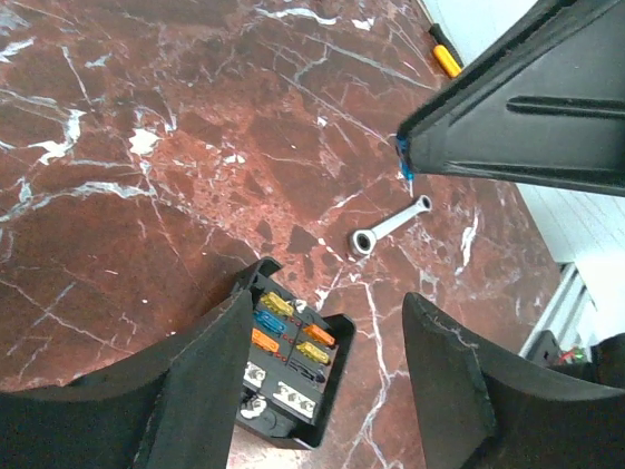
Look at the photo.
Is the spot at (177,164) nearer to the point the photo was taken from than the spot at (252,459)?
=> No
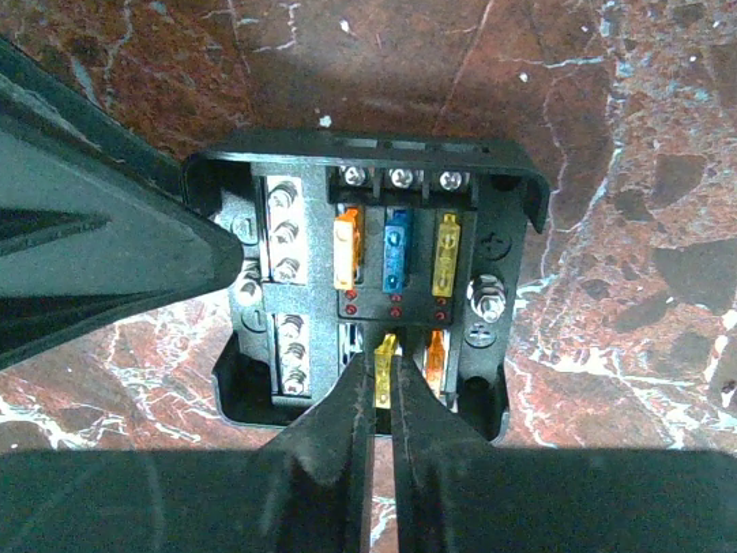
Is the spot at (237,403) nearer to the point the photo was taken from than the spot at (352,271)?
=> No
